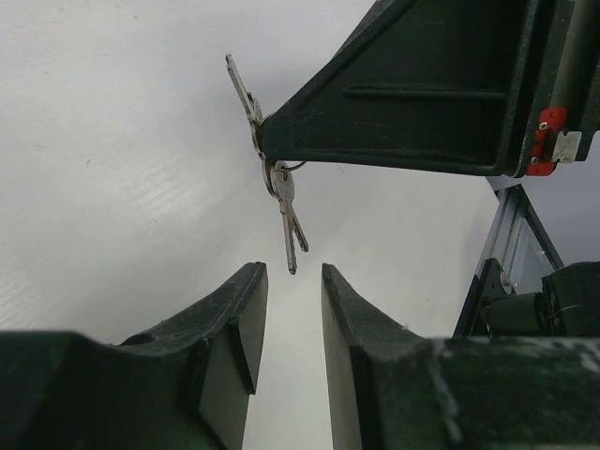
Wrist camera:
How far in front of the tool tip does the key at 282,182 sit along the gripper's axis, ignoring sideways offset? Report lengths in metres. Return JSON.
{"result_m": 0.031}
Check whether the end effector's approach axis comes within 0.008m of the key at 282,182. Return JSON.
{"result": false}
